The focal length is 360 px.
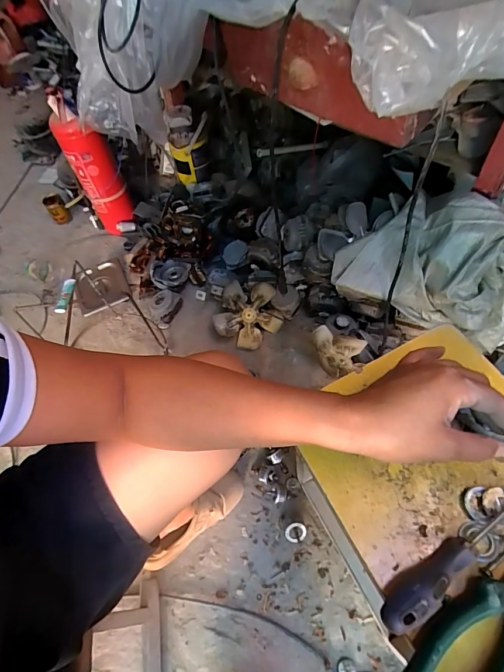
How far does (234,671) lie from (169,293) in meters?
0.84

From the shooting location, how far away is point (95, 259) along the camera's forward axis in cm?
117.6

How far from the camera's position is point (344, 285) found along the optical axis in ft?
2.54

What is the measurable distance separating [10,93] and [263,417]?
2.39 m

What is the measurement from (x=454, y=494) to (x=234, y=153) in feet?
4.06

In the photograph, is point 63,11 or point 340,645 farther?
point 63,11

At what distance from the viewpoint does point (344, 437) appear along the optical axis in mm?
271

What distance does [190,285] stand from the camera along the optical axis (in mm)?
1091

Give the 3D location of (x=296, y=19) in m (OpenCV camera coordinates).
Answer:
(0.050, -0.363, 0.427)

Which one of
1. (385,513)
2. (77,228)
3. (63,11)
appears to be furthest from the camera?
(77,228)

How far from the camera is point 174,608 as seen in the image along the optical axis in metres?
0.66

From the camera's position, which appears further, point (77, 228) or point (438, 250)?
point (77, 228)

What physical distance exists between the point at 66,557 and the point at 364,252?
0.72m

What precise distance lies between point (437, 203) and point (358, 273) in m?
0.22

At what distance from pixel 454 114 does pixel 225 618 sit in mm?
1063

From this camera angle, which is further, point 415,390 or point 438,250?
point 438,250

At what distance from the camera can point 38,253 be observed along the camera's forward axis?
1222 millimetres

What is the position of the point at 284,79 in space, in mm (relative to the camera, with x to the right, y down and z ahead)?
(44, -356, 513)

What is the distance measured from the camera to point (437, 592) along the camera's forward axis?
11.48 inches

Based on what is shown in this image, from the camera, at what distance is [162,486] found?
0.36 metres

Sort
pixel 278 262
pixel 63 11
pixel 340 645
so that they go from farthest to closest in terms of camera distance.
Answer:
pixel 278 262 > pixel 63 11 > pixel 340 645

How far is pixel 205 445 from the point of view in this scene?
31.1 centimetres

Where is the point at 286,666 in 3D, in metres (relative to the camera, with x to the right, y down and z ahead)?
(0.060, 0.575, 0.610)
